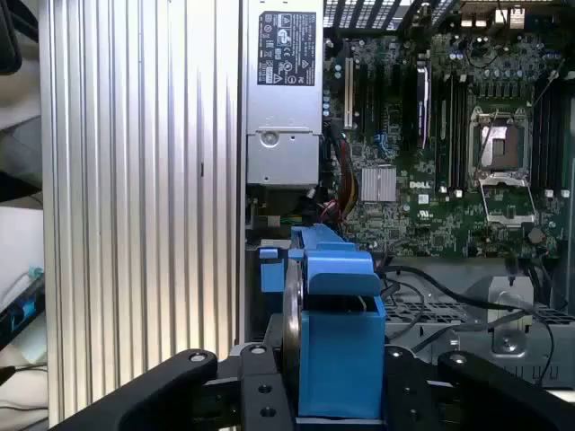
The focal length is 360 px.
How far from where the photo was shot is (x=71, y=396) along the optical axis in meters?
0.49

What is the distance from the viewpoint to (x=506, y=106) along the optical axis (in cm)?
45.3

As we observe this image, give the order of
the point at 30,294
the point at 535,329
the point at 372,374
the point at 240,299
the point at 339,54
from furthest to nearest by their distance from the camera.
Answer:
the point at 30,294 > the point at 339,54 > the point at 535,329 > the point at 240,299 > the point at 372,374

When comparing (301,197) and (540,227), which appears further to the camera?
(540,227)

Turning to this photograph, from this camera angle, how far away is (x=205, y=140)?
480 millimetres

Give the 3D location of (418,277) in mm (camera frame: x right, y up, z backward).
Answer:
(176, -76, -476)

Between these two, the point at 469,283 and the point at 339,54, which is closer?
the point at 339,54

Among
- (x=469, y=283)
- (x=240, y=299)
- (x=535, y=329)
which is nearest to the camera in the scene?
(x=240, y=299)

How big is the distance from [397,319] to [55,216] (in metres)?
0.46

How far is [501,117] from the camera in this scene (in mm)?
453

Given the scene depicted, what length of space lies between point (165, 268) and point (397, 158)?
1.116 feet

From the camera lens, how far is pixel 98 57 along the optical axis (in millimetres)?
475

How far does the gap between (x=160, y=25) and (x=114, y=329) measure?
41.8 centimetres

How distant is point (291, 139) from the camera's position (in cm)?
31.2

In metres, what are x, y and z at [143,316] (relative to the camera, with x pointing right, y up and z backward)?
(-0.196, -0.131, -0.484)

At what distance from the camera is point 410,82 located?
0.45 meters

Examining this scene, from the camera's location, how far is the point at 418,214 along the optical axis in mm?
461

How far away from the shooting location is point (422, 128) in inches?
15.20

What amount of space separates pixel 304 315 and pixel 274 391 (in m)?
0.02

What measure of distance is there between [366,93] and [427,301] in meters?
0.28

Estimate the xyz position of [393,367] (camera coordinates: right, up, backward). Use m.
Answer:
(0.032, -0.044, -0.105)

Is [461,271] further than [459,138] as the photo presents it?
Yes

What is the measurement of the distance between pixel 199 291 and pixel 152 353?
0.11 meters
